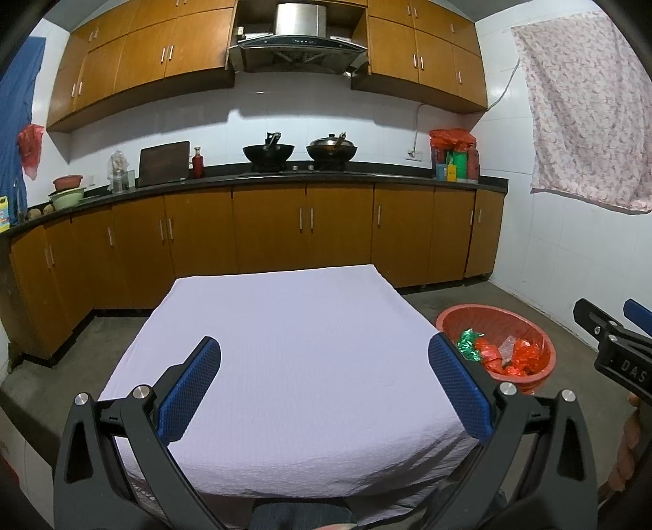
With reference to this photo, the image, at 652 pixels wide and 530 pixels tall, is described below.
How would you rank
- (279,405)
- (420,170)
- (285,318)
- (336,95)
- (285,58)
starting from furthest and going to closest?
(420,170)
(336,95)
(285,58)
(285,318)
(279,405)

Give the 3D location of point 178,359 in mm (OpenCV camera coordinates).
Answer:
(-236, 151, 333)

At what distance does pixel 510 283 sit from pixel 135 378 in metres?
2.141

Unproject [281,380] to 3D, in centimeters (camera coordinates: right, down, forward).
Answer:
(-5.9, 15.9, 31.7)

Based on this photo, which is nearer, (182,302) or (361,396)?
(361,396)

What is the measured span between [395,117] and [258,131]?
107.9cm

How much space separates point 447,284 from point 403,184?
857 mm

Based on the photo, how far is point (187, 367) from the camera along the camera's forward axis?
0.082 metres

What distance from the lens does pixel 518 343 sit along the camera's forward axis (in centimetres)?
39.1

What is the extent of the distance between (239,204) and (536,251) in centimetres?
192.5

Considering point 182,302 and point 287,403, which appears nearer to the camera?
point 287,403

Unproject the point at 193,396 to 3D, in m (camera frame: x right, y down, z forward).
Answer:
(-0.052, 0.052, 0.079)

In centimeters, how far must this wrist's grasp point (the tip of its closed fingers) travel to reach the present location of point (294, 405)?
20.5

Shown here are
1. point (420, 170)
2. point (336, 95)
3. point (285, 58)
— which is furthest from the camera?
point (420, 170)

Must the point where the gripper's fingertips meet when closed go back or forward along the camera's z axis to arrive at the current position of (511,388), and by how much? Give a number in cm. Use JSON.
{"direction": "back", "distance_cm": 7.1}

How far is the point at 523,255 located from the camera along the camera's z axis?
140.7 cm

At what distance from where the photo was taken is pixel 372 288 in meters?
0.598

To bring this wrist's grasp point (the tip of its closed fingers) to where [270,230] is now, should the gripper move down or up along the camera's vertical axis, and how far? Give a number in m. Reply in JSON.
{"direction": "up", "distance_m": 0.216}

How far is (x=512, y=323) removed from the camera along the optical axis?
0.463m

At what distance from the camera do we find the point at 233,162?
1.594m

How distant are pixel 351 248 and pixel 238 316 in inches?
39.53

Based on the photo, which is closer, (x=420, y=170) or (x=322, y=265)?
(x=322, y=265)

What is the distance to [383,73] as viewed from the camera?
1.250 m

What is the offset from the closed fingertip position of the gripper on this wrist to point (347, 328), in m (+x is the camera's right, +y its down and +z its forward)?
(0.042, 0.079, 0.313)

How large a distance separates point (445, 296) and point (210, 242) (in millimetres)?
1510

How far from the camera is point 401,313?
47.9 cm

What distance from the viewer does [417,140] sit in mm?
1808
